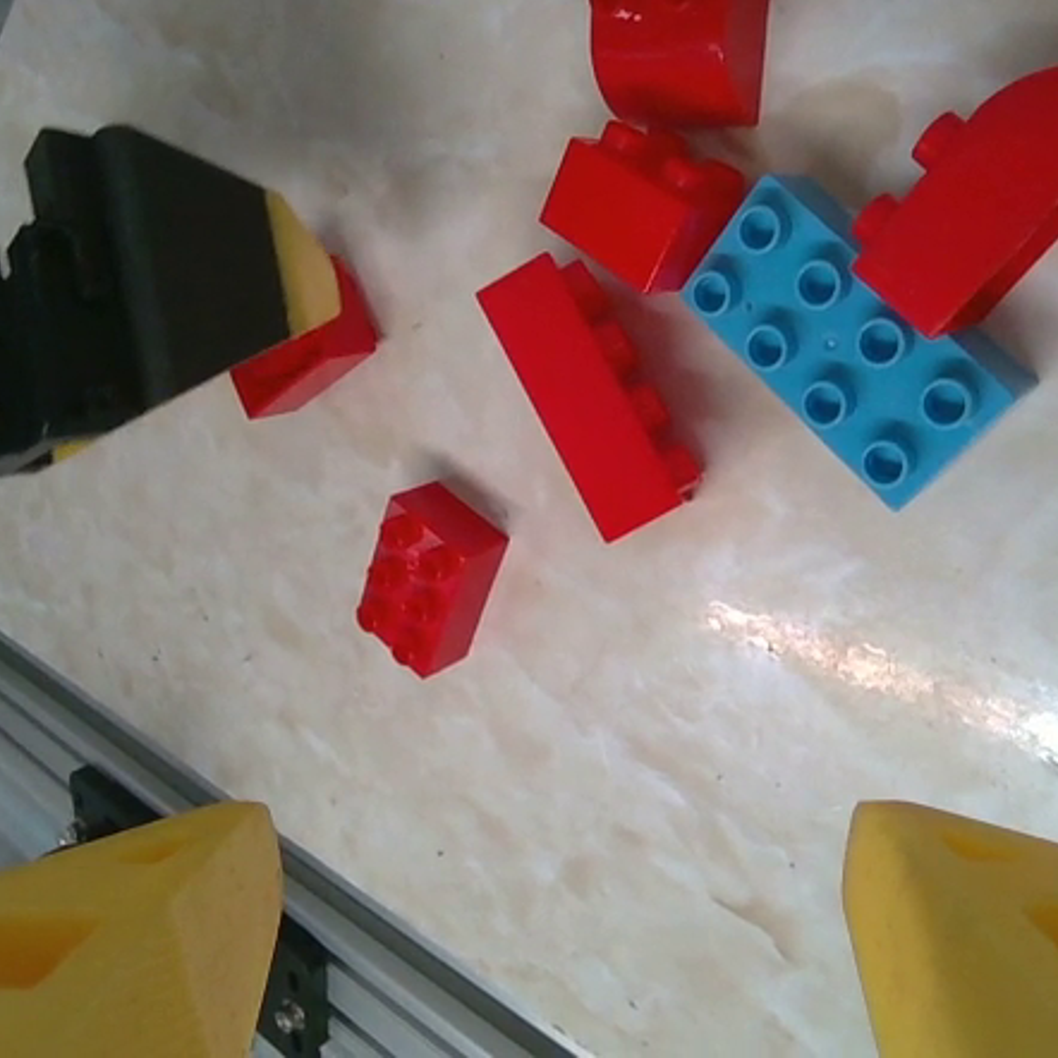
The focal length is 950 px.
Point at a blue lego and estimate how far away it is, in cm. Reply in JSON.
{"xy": [898, 400], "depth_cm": 17.6}
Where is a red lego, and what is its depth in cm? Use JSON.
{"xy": [1016, 171], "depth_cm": 14.4}
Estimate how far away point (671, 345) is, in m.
0.225
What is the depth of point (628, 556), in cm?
24.7
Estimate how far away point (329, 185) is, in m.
0.284
